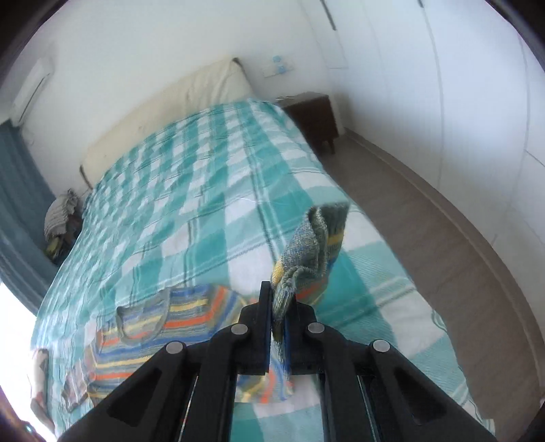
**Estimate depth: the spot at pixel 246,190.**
Somewhere near 48.8 cm.

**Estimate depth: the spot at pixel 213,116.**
Somewhere near 112.6 cm.

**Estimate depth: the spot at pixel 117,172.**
Somewhere near 120.2 cm.

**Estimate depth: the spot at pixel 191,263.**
Somewhere near 38.2 cm.

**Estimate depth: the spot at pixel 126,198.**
Somewhere near 102.8 cm.

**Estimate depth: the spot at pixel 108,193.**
Somewhere near 115.0 cm.

